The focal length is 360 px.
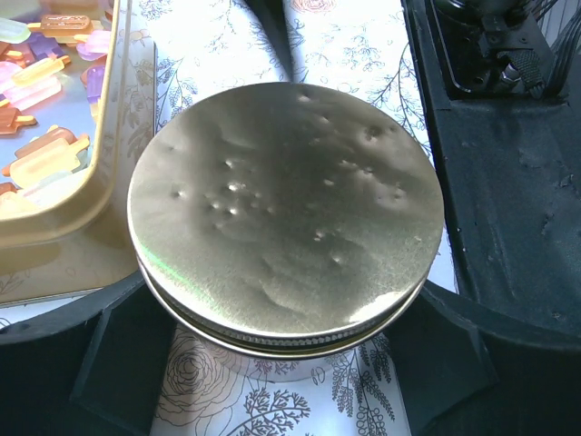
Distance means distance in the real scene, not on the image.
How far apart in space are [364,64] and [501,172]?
0.347 feet

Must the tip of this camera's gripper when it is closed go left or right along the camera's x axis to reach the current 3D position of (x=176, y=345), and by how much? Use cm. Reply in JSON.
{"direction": "left", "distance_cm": 4.0}

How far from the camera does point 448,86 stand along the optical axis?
0.22 m

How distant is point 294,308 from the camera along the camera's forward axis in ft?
0.24

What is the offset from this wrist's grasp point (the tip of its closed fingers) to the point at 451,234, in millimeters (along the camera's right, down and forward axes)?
(80, -12, 17)

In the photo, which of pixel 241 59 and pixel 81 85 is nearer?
pixel 81 85

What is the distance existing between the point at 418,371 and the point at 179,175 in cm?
8.8

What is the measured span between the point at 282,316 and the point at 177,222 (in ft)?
0.11

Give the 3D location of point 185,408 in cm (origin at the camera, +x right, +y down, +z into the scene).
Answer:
(-3.5, 6.7, 12.6)

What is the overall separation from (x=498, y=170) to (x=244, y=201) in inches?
6.30

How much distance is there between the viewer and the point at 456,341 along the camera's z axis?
81mm

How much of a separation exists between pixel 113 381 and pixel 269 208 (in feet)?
0.19

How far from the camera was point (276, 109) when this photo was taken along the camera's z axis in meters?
0.11

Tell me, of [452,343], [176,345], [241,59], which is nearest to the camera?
[452,343]

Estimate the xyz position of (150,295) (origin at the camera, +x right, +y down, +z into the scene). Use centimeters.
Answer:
(-4.2, 2.3, 11.1)

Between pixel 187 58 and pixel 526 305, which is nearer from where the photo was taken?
pixel 526 305

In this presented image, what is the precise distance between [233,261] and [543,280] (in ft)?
0.48

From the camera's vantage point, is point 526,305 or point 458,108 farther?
point 458,108

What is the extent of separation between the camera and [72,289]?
0.475 ft

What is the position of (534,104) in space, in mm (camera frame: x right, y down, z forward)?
(149, -69, 208)

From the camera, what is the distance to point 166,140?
0.322 feet

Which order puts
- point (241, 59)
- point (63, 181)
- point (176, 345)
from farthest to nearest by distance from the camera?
point (241, 59) → point (63, 181) → point (176, 345)

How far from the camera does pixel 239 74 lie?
0.22 meters

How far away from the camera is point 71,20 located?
21.4 centimetres

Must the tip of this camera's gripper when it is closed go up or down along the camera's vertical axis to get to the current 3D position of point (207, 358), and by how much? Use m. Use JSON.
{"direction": "down", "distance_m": 0.034}

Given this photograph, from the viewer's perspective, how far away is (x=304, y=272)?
7.9cm

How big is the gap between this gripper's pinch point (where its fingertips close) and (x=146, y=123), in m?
0.10
